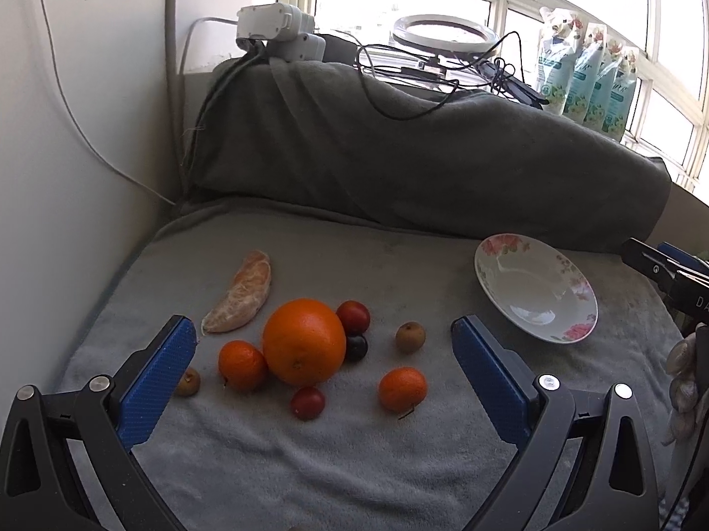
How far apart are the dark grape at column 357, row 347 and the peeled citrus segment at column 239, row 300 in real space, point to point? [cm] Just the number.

11.1

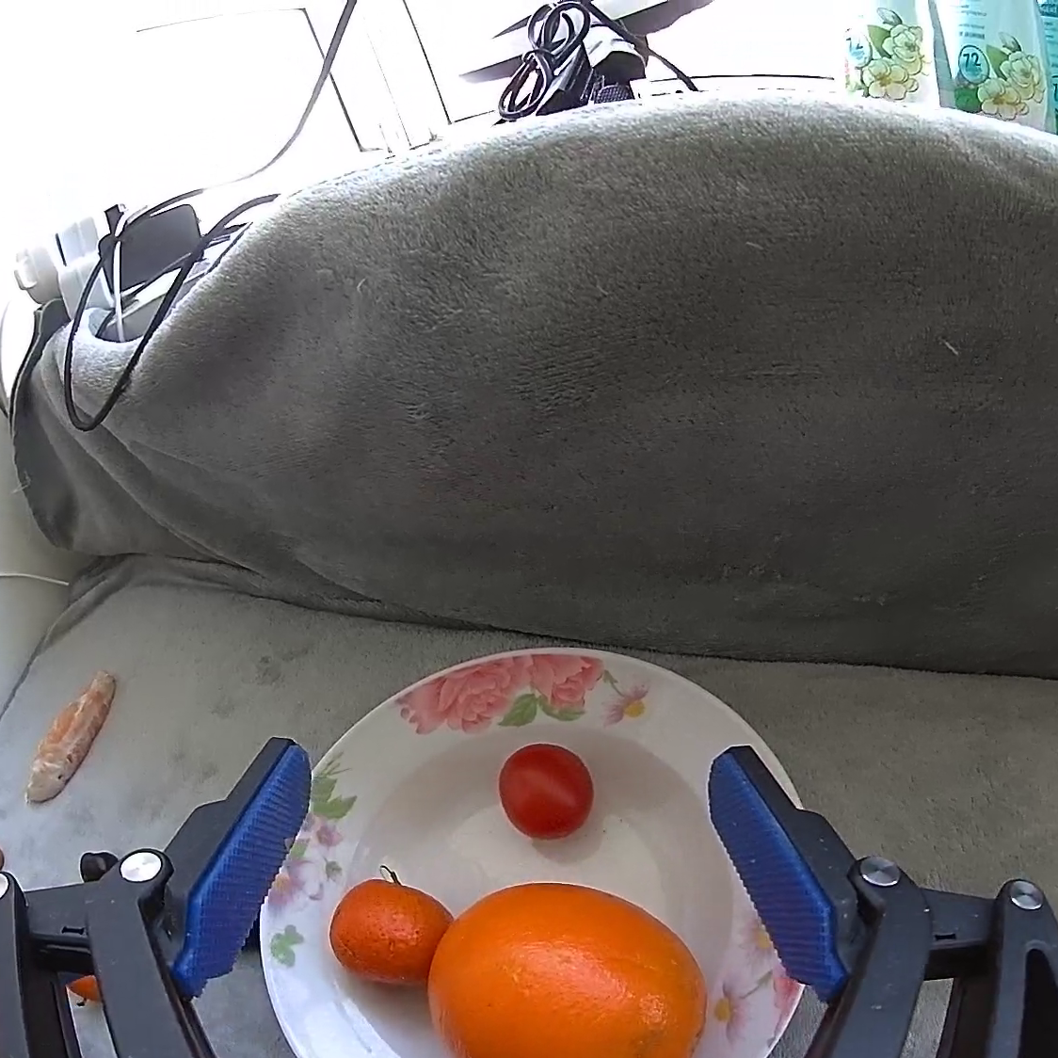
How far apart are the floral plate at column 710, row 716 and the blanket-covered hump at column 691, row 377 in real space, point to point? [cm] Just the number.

10.5

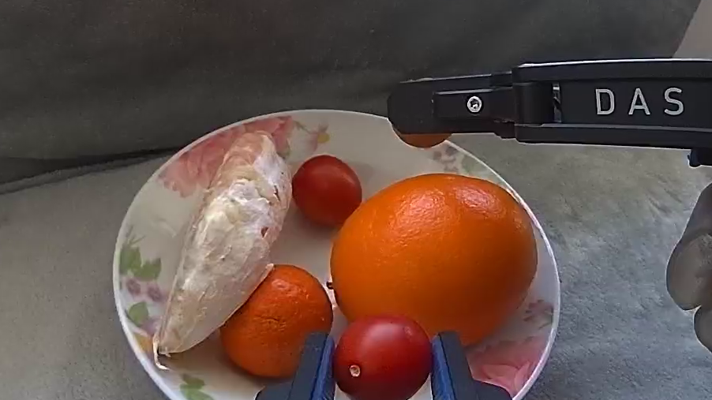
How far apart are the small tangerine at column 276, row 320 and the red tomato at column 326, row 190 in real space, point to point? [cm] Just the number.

8.1

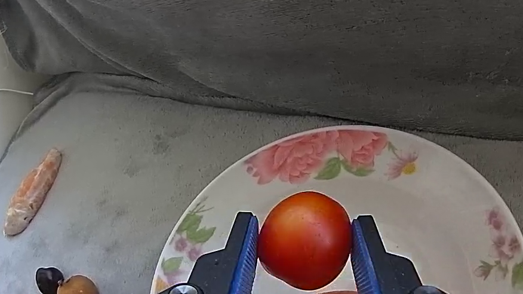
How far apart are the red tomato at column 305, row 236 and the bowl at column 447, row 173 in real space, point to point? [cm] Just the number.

8.7

